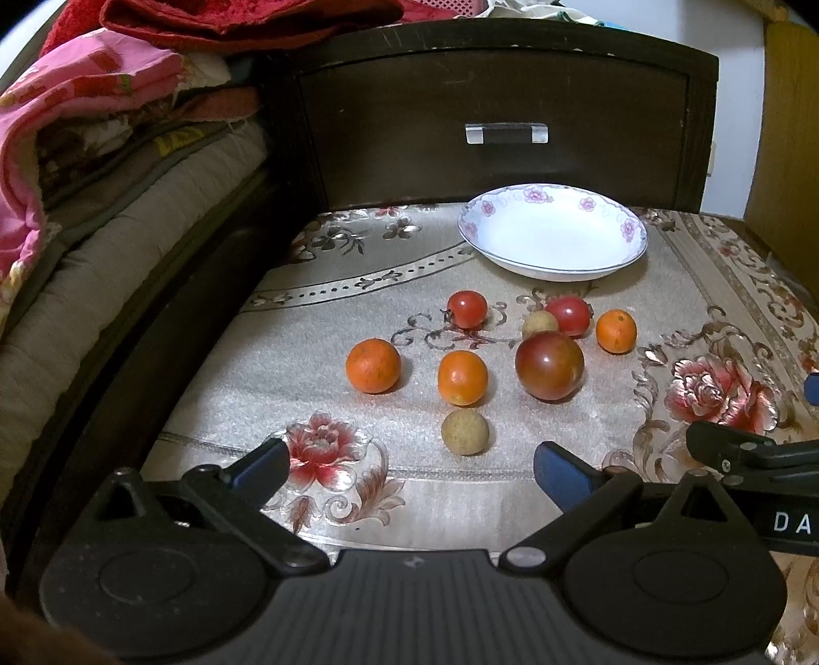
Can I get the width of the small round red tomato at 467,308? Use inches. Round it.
1 inch.

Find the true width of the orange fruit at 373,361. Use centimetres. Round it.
3 centimetres.

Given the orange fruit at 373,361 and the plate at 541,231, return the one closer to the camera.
The orange fruit.

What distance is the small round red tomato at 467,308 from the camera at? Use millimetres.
269 millimetres.

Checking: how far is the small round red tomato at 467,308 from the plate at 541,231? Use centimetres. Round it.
16 centimetres.

